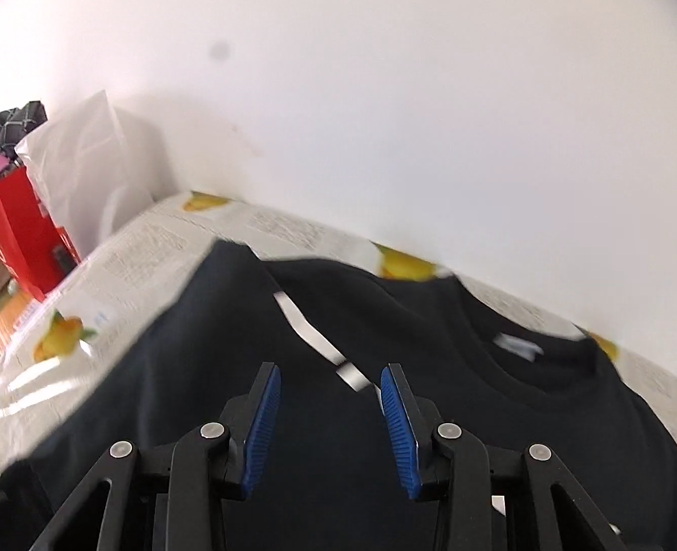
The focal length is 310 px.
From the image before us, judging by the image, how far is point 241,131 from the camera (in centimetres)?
31.6

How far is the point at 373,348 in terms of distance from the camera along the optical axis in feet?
0.66

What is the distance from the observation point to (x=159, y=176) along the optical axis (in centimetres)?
41.2

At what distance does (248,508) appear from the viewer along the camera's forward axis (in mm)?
131

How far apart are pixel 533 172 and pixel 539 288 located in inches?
4.82

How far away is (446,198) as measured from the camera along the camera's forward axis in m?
0.27

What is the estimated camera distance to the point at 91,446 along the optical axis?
129mm

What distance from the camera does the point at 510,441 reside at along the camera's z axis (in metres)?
0.17

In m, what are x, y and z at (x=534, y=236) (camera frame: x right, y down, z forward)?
(0.185, -0.038, 0.251)

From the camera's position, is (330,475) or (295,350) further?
(295,350)

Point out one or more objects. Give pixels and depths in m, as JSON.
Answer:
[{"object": "collar", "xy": [517, 347], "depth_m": 0.221}]

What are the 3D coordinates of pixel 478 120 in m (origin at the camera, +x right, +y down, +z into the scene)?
(0.115, -0.128, 0.216)

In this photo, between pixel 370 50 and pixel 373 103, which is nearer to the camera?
pixel 370 50

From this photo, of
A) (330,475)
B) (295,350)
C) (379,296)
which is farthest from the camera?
(379,296)

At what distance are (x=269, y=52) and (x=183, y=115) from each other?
158 mm

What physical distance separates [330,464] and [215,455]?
0.369ft

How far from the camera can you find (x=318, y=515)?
13.4 centimetres

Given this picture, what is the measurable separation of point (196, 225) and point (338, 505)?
0.29 metres
